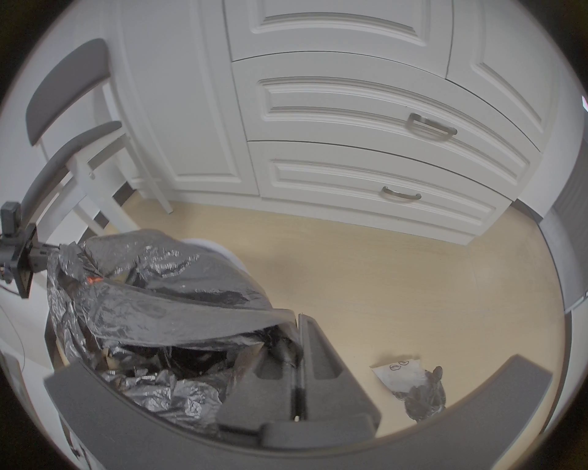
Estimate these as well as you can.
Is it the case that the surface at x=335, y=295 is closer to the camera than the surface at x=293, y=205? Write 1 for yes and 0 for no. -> 1
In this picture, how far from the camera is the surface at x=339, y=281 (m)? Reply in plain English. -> 0.40 m, roughly.
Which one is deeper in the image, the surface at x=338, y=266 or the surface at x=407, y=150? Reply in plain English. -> The surface at x=338, y=266 is the farther one.
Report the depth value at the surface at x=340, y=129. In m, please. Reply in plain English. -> About 0.28 m.
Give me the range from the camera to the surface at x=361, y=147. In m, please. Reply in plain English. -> Maybe 0.30 m.
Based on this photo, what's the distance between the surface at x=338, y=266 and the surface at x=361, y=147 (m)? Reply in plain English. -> I get 0.30 m.
